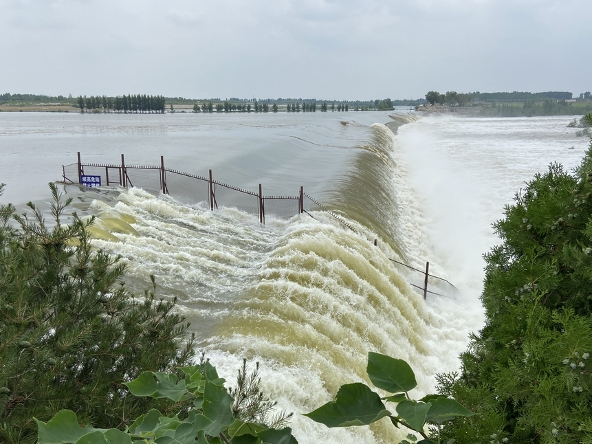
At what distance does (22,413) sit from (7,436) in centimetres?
15

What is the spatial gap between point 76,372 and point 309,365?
4144mm

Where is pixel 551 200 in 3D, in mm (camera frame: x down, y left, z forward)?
(-128, -1530, 2770)

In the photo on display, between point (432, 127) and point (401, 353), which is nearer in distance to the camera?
point (401, 353)

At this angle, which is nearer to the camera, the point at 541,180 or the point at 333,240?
the point at 541,180

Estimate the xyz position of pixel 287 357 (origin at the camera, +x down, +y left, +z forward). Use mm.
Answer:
(1899, 115, 6473)

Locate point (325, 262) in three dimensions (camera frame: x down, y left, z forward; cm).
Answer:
(85, -61, 961)

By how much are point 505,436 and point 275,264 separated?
7789mm

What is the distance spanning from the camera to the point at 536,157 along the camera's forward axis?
33441 millimetres

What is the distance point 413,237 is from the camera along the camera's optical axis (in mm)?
16750

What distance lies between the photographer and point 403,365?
104 cm

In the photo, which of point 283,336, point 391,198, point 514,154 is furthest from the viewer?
point 514,154

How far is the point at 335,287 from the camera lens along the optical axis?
8.82 metres

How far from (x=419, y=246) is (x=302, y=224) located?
17.8 ft

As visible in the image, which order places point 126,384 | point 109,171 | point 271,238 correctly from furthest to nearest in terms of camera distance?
point 109,171
point 271,238
point 126,384

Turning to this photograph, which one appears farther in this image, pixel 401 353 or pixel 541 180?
pixel 401 353

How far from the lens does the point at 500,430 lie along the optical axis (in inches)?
80.2

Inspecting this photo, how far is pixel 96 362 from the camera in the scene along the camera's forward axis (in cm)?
273

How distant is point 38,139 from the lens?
134 feet

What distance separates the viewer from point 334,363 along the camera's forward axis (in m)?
6.78

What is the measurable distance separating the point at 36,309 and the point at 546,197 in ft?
9.88

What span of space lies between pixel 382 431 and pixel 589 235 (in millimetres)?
4636

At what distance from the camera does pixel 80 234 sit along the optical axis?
9.88 feet
